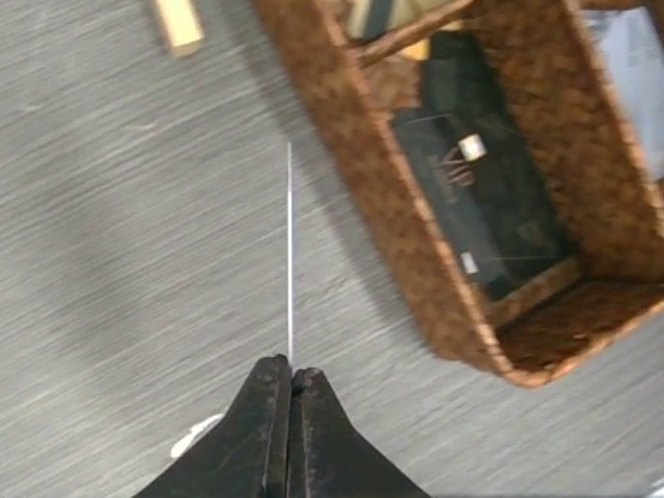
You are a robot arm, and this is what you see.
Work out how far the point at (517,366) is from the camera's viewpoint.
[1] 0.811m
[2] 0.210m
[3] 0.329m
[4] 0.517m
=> [3]
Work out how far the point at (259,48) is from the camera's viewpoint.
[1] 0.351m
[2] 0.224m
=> [1]
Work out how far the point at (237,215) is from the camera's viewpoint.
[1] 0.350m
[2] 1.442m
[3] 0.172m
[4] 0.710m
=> [1]
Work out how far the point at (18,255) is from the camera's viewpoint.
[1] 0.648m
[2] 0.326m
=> [2]
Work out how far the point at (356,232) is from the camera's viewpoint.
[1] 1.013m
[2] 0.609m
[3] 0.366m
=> [3]
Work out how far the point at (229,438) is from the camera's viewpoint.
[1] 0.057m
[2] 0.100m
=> [2]
